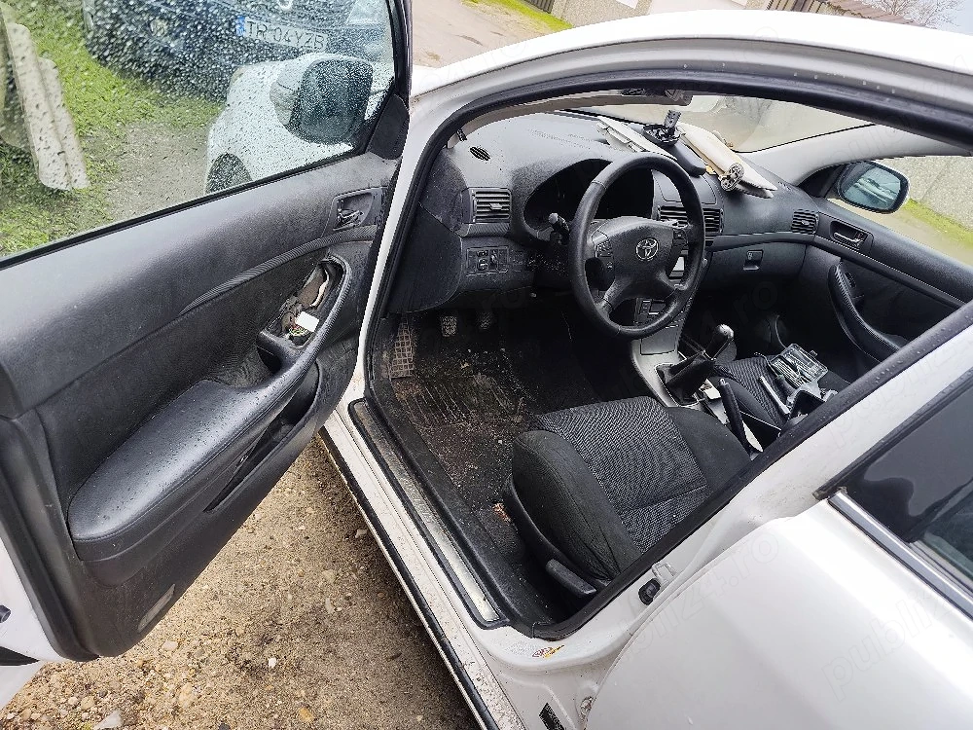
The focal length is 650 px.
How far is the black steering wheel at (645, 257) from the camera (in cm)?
136.2
